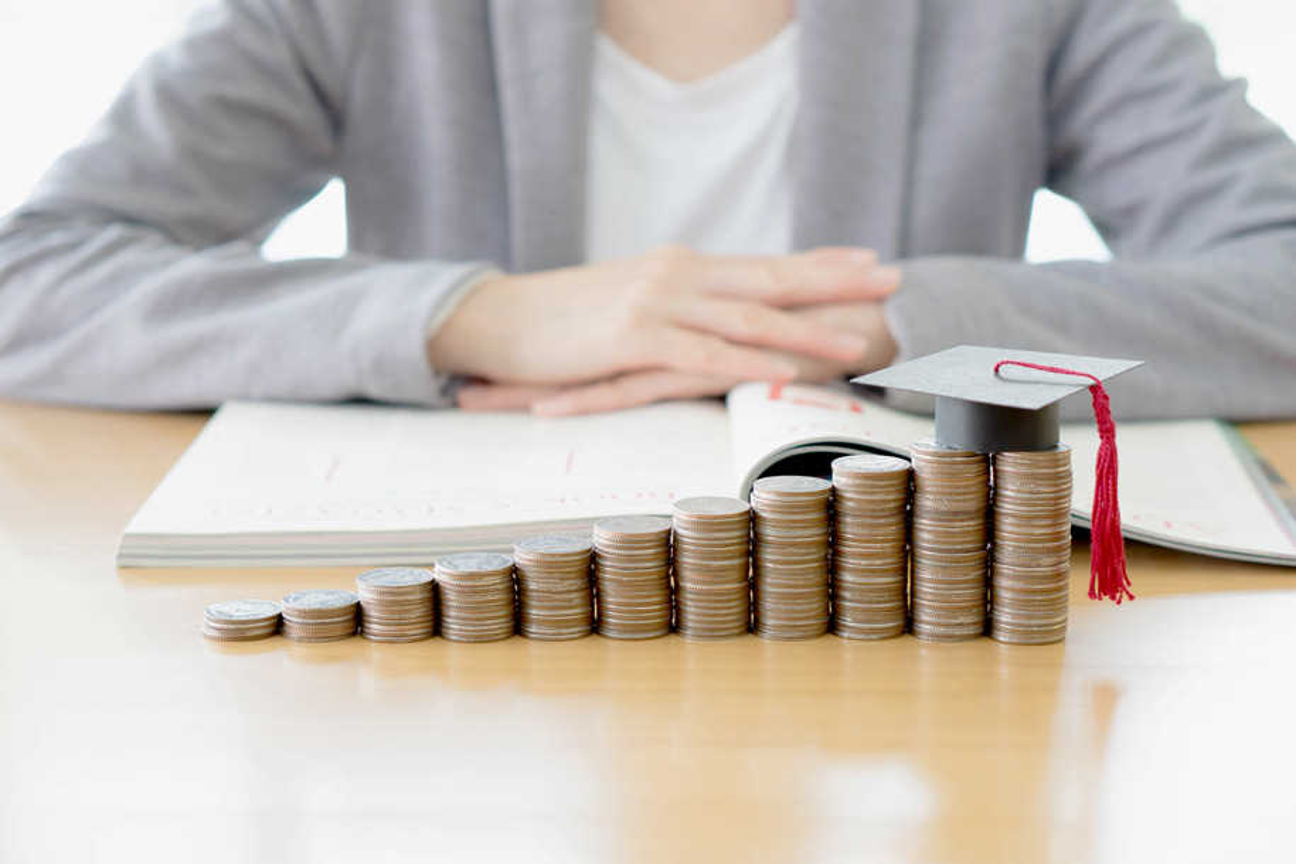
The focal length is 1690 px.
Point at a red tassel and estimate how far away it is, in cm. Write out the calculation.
Location: (1102, 496)
Edge pixels: (1074, 371), (1119, 601)
Apparent size = √((1119 − 1074)² + (601 − 371)²) = 234 px
True size ≈ 7.1 cm
Depth = focal length × true size / apparent size = 1690 × 7.1 / 234 = 51.3 cm
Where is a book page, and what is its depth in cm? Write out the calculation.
Location: (432, 469)
Edge pixels: (156, 490), (725, 452)
Apparent size = √((725 − 156)² + (490 − 452)²) = 570 px
True size ≈ 21.2 cm
Depth = focal length × true size / apparent size = 1690 × 21.2 / 570 = 62.9 cm
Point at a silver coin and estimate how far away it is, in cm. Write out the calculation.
Location: (394, 577)
Edge pixels: (356, 578), (431, 575)
Apparent size = √((431 − 356)² + (578 − 575)²) = 75 px
True size ≈ 2.3 cm
Depth = focal length × true size / apparent size = 1690 × 2.3 / 75 = 51.8 cm
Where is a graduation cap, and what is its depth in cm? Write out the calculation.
Location: (1024, 422)
Edge pixels: (939, 351), (1132, 595)
Apparent size = √((1132 − 939)² + (595 − 351)²) = 311 px
True size ≈ 9.2 cm
Depth = focal length × true size / apparent size = 1690 × 9.2 / 311 = 50.0 cm
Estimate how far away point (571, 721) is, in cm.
46.3
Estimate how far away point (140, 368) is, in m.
0.751
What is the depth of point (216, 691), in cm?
48.1
